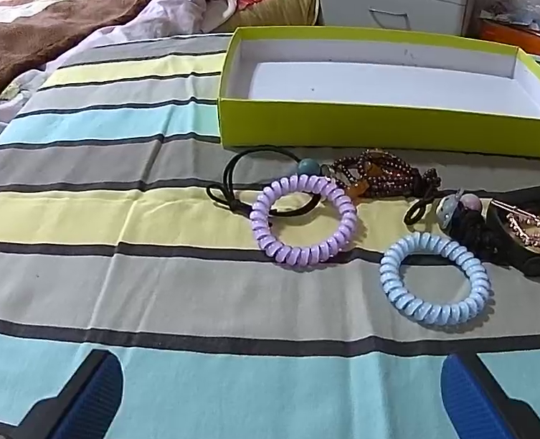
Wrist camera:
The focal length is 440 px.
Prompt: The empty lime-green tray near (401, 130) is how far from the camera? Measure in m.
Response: 0.269 m

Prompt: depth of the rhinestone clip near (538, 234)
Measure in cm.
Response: 20.1 cm

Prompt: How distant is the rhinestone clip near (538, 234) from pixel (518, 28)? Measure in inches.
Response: 47.2 in

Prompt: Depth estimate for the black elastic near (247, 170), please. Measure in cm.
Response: 26.4 cm

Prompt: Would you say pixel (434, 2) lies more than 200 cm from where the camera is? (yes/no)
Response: no

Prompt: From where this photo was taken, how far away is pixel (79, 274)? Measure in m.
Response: 0.204 m

